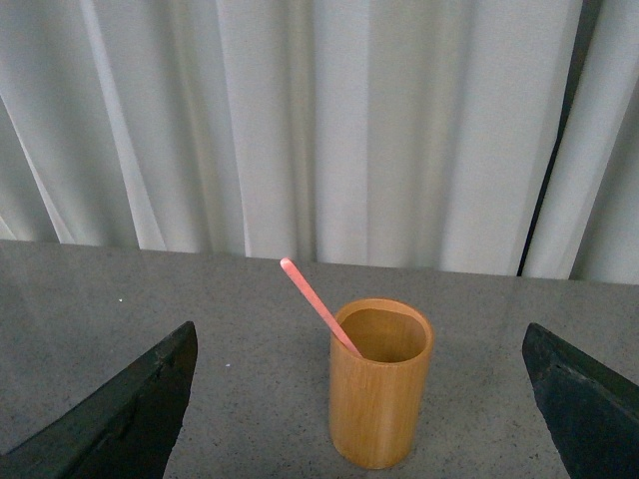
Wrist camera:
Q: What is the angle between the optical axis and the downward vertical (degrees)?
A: 60
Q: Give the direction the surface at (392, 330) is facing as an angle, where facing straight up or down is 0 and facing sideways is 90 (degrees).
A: 90
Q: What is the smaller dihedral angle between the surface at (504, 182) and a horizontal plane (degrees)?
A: 87
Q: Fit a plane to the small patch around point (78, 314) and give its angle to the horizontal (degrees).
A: 0
